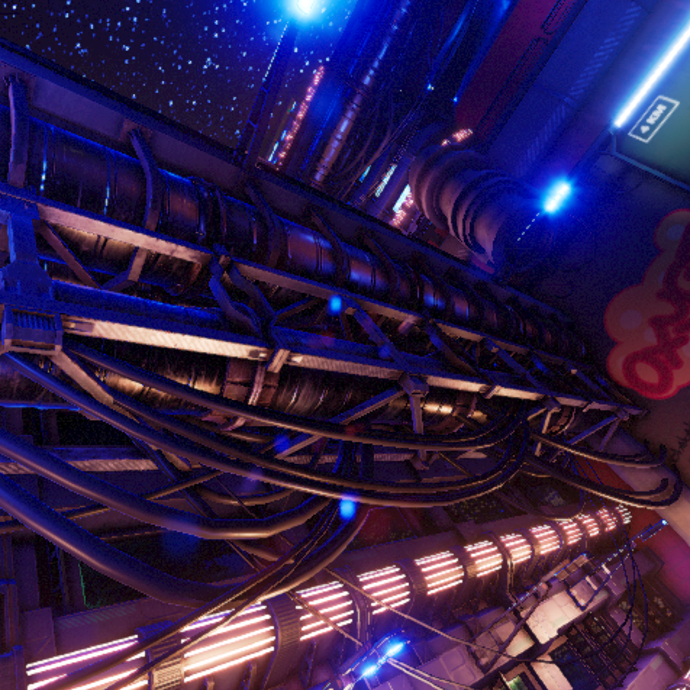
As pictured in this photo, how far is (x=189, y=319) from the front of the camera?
5.58m

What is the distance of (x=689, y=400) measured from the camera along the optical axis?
15.5 metres

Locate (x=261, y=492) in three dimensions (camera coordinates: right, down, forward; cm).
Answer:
(-172, 307, 930)

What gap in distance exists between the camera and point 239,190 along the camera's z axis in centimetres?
875

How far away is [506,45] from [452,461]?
121 feet

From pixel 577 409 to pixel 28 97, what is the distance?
13712 mm

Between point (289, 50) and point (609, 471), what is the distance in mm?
18605

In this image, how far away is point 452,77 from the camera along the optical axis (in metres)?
39.7

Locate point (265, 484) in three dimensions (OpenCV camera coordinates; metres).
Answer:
(-1.67, 2.99, 9.53)

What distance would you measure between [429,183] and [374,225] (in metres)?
10.7

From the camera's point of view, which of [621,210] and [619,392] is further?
[621,210]

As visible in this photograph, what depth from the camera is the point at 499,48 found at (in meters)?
36.5

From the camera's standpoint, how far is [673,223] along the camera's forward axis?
16.9m

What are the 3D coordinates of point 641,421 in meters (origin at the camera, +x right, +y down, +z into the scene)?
(10.53, 2.78, 16.38)

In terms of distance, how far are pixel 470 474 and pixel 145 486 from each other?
6.34 m

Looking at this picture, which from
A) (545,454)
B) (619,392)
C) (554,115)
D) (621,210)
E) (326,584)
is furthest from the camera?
(554,115)

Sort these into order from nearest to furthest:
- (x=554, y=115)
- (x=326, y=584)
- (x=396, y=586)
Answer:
1. (x=326, y=584)
2. (x=396, y=586)
3. (x=554, y=115)

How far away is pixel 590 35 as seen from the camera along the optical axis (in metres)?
21.9

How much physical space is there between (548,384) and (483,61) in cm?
3363

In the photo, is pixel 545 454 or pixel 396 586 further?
pixel 545 454

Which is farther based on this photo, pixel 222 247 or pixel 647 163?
pixel 647 163

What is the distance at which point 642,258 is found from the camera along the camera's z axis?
17358mm

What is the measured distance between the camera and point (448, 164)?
20.7 meters
